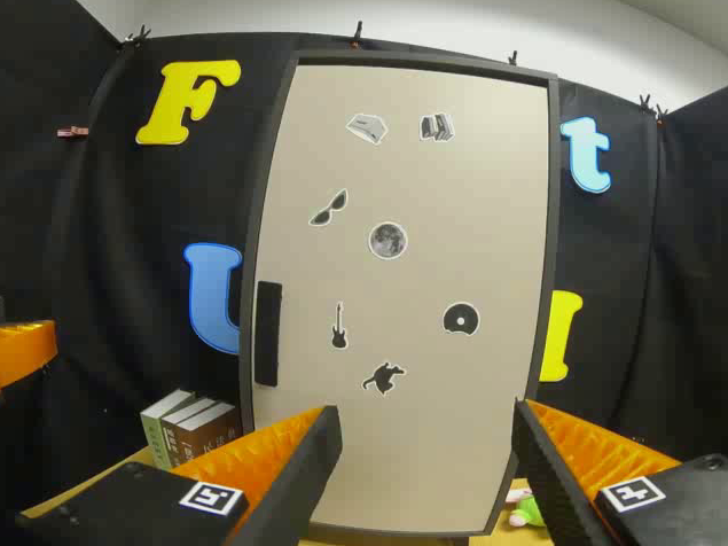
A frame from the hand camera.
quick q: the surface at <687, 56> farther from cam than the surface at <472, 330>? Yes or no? Yes.
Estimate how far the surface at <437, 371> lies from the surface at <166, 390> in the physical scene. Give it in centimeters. About 80.8 centimetres.
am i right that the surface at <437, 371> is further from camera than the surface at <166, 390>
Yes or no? No.
